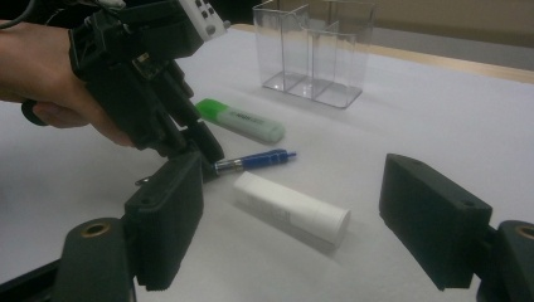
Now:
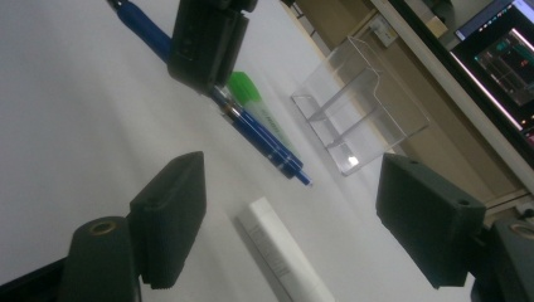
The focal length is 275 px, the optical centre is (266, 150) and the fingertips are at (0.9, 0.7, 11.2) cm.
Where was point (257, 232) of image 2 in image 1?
[251, 200]
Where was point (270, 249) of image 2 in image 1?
[268, 206]
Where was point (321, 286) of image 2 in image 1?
[324, 206]
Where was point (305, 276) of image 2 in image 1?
[304, 207]
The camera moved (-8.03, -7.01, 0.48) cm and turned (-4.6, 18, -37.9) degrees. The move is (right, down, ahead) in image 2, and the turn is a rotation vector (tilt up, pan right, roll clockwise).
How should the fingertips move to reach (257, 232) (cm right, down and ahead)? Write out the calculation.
Same point in image 1: (251, 200)
Lens distortion: small
Corrected for the turn = (251, 200) rotated by (4.6, -18, 37.9) degrees = (143, 132)
Parallax in x = 143 - 257 = -114 px
Pixels from centre = 143 - 266 = -123 px
Depth = (focal length × move right - pixels from centre × move ahead) / parallax = (275 × (-8.03) - (-123) × 0.48) / (-114) = (-2208.25 - (-59.04)) / (-114) = -2149.21 / (-114) = 18.9 cm
Right of the camera = (x - centre x) × depth / focal length = (257 - 266) × 18.9 / 275 = -0.6 cm
Down from the camera = (y - centre y) × depth / focal length = (232 - 150) × 18.9 / 275 = 5.6 cm
From the fingertips = (right, down, depth) - fingertips = (-0.6, 5.6, 18.9) - (0.9, 0.7, 11.2) = (-1.5, 4.9, 7.7) cm
If I closed now, would that point be between the fingertips? no
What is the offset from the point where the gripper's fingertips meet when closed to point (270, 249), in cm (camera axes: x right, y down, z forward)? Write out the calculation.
Same point in image 1: (268, 206)
Lens distortion: small
Corrected for the turn = (268, 206) rotated by (4.6, -18, 37.9) degrees = (155, 148)
Parallax in x = 155 - 270 = -115 px
Pixels from centre = 155 - 266 = -111 px
Depth = (focal length × move right - pixels from centre × move ahead) / parallax = (275 × (-8.03) - (-111) × 0.48) / (-115) = (-2208.25 - (-53.28)) / (-115) = -2154.97 / (-115) = 18.7 cm
Right of the camera = (x - centre x) × depth / focal length = (270 - 266) × 18.7 / 275 = 0.3 cm
Down from the camera = (y - centre y) × depth / focal length = (249 - 150) × 18.7 / 275 = 6.7 cm
From the fingertips = (right, down, depth) - fingertips = (0.3, 6.7, 18.7) - (0.9, 0.7, 11.2) = (-0.6, 6.0, 7.5) cm
If I closed now, would that point be between the fingertips? no
